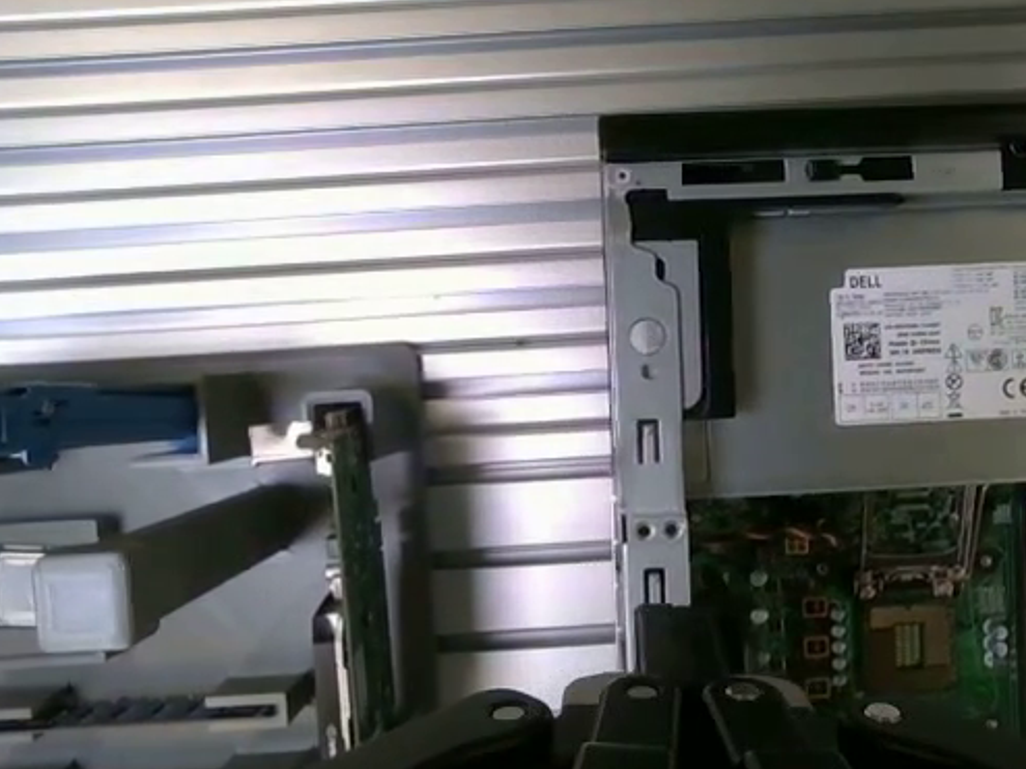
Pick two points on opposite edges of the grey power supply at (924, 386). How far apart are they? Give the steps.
True span ≈ 7.5 cm
Endpoints: (915, 209), (929, 483)
Span in the image = √((929 − 915)² + (483 − 209)²) = 274 px
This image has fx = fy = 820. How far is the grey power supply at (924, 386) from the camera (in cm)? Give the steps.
Distance = focal length × true span ÷ span in the image = 820 × 7.5 ÷ 274 = 22.4 cm
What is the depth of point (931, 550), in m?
0.367
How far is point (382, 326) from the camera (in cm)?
37.6
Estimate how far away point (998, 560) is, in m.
0.369
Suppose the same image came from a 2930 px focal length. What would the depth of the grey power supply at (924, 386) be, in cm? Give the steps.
Distance = focal length × true span ÷ span in the image = 2930 × 7.5 ÷ 274 = 80.2 cm
